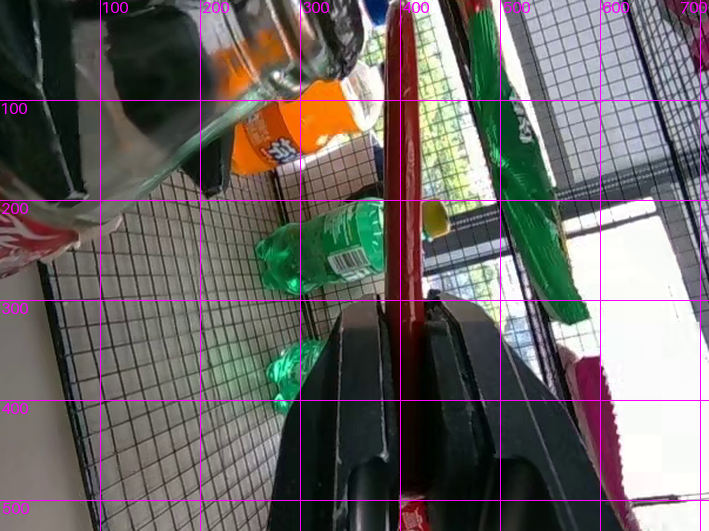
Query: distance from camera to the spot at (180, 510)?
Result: about 24.2 cm
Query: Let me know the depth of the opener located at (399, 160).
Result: about 8.7 cm
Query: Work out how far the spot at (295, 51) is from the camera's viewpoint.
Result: about 9.0 cm
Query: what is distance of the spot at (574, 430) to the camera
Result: about 6.2 cm
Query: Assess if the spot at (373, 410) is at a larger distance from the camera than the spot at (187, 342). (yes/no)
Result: no
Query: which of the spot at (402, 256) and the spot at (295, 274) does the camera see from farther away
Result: the spot at (295, 274)
